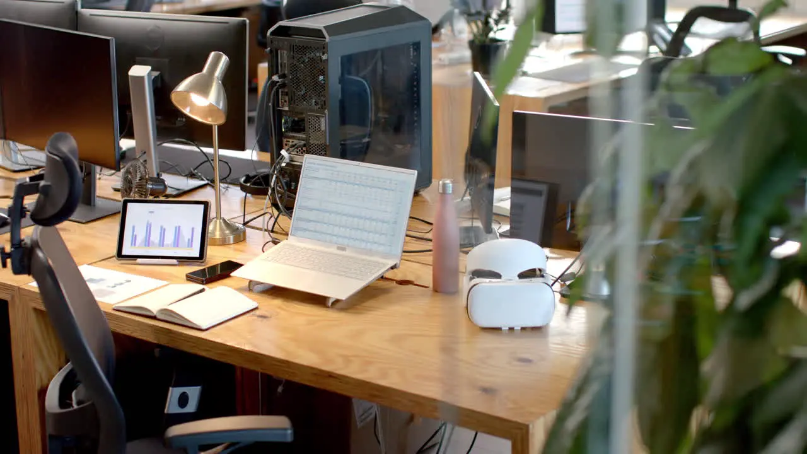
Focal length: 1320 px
* **3D distance between the desk lamp at pixel (x=212, y=113) and the computer monitor at pixel (x=556, y=168) (cm):** 90
* **est. length of the document on desk at pixel (x=115, y=284) (cm):** 33
* **the desk lamp at pixel (x=212, y=113) span (cm):** 48
* **the white laptop at pixel (x=339, y=229) real width (cm):** 30
